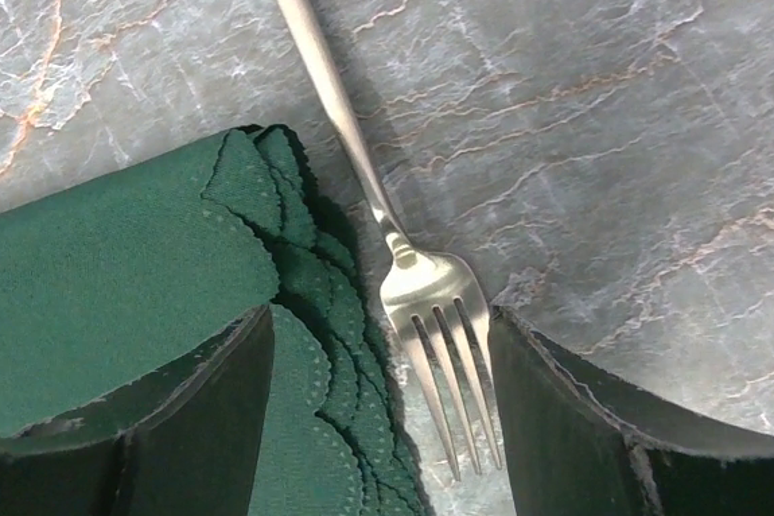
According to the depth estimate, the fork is 16 cm from the camera.
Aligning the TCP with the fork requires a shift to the right.
